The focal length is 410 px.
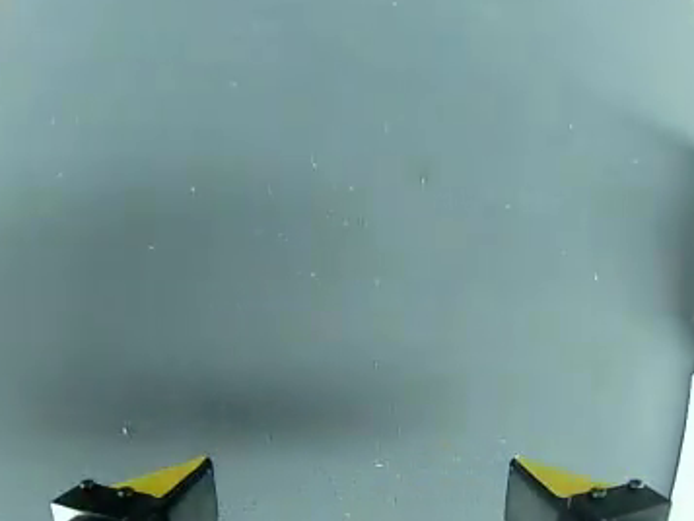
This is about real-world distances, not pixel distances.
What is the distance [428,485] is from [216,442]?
97 mm

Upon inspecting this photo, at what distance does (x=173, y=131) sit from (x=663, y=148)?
0.984 feet

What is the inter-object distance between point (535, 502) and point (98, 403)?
0.171 meters

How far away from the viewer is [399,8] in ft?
0.643

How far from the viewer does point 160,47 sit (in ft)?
0.572

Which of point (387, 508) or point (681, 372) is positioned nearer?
point (387, 508)

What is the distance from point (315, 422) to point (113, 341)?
0.095 meters

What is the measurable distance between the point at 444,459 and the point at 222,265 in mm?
130

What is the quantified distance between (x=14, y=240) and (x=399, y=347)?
19.2 centimetres

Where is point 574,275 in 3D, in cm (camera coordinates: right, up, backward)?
(11.7, -0.4, -18.9)

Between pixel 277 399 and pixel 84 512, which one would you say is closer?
pixel 84 512

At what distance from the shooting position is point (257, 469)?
0.154 metres

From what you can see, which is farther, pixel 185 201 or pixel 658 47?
pixel 658 47

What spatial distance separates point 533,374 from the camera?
0.178 m

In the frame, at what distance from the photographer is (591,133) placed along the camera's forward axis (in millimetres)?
204

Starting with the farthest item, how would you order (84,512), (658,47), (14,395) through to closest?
(658,47) → (14,395) → (84,512)

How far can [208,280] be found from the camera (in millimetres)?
163

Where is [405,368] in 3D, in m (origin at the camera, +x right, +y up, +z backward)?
(0.025, -0.046, -0.170)

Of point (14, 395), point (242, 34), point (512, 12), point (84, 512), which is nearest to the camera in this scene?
point (84, 512)

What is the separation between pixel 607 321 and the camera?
0.189 metres

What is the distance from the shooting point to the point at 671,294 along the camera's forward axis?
0.200 metres

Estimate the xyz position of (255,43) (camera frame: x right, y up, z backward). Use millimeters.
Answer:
(-45, 110, -181)

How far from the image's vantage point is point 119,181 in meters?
0.163
